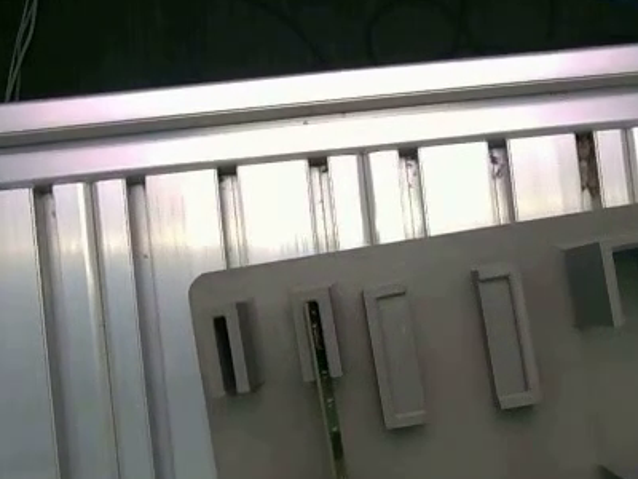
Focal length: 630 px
| front-most of the spot at pixel 80,8, the grey fixture plate at 571,423 | grey fixture plate at 571,423 |
| front-most of the spot at pixel 586,261, the spot at pixel 91,157 | spot at pixel 586,261 |
| spatial distance the spot at pixel 91,157 to the spot at pixel 80,8 (centimetres) | 102 |
| the spot at pixel 177,358 camera depth (centimetres) | 28 |
| distance the grey fixture plate at 571,423 to the spot at pixel 586,261 (centimetres) | 7 |
| the spot at pixel 50,102 depth (centimetres) | 29 |
